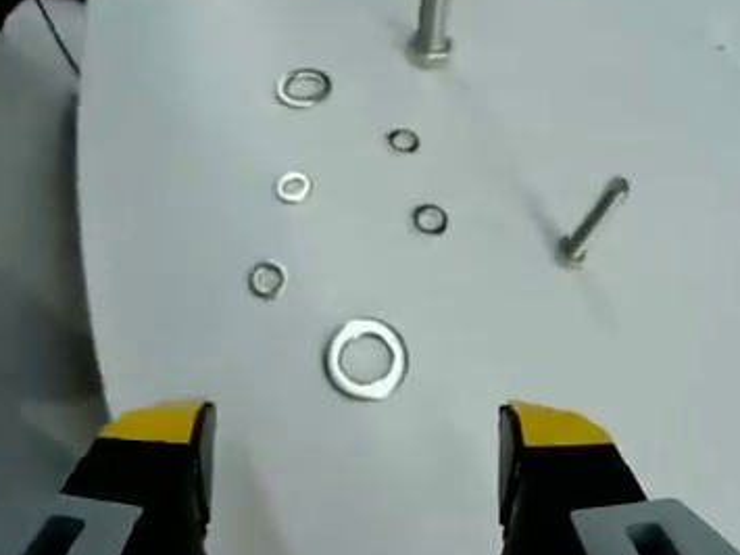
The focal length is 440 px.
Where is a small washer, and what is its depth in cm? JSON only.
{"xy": [355, 330], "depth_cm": 18.5}
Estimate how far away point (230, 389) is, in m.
0.174
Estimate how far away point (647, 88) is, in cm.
26.7
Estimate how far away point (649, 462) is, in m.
0.137
